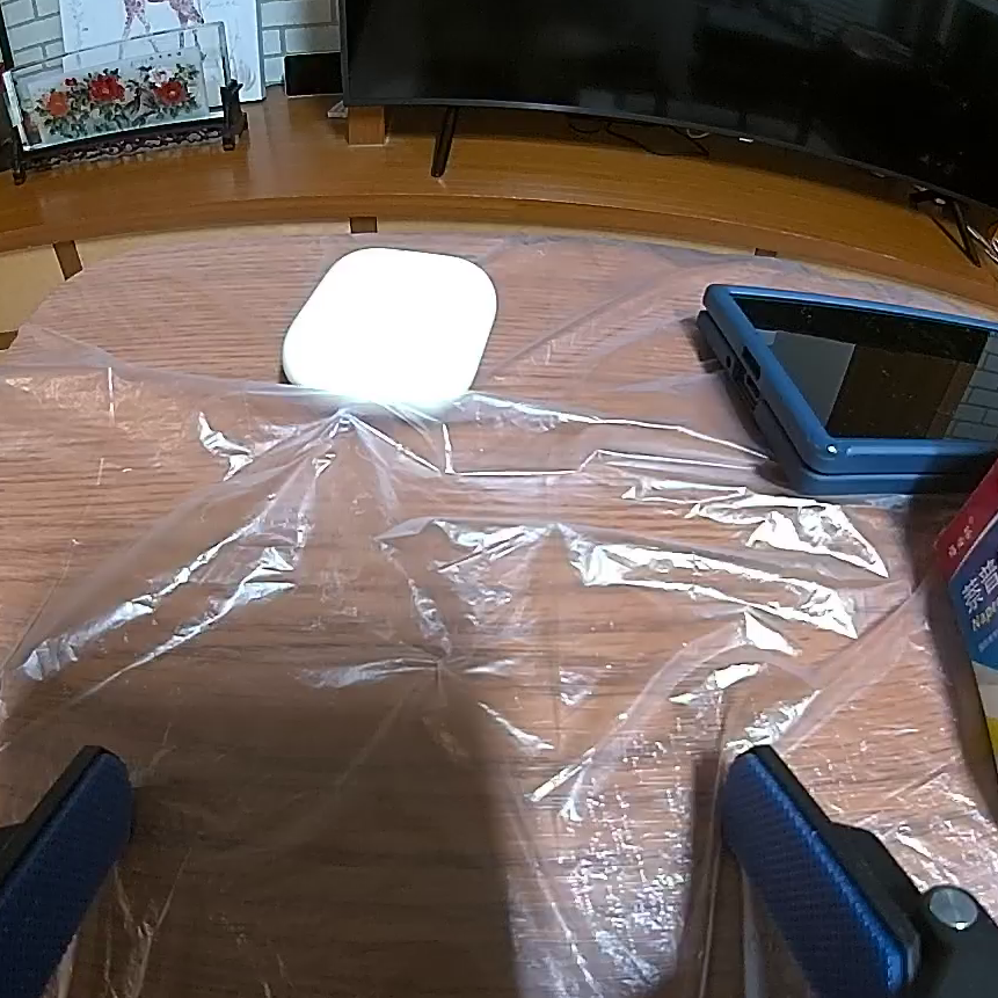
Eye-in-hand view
width of the white rounded box in scene: 0.044 m
line length the blue case at (x=895, y=381) to the white rounded box at (x=390, y=337): 0.129 m
